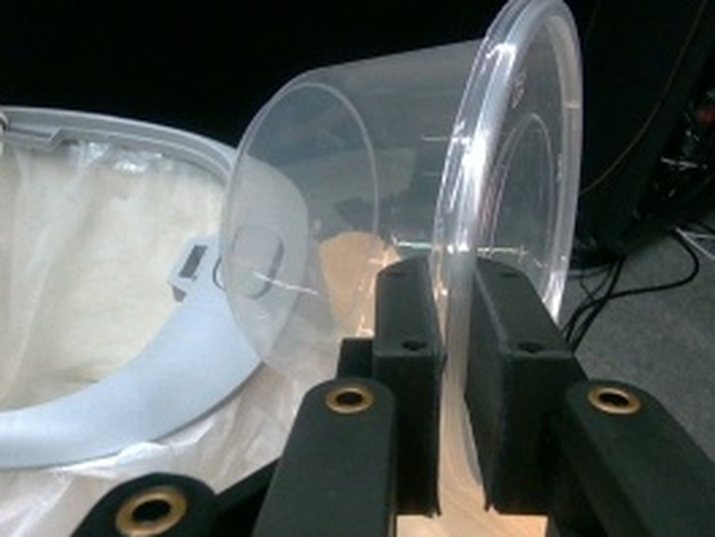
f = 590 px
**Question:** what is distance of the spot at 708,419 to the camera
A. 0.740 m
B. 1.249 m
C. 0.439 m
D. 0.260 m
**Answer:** B.

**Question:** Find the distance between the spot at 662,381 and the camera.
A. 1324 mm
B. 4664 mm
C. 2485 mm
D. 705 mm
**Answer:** A.

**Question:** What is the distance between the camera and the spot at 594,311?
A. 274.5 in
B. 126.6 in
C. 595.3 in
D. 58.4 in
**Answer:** D.

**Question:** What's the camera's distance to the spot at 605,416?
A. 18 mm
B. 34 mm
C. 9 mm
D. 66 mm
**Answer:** D.

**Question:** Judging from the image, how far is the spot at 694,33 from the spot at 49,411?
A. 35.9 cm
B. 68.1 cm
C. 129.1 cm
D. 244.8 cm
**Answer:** C.

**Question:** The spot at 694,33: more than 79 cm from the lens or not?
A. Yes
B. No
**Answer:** A.

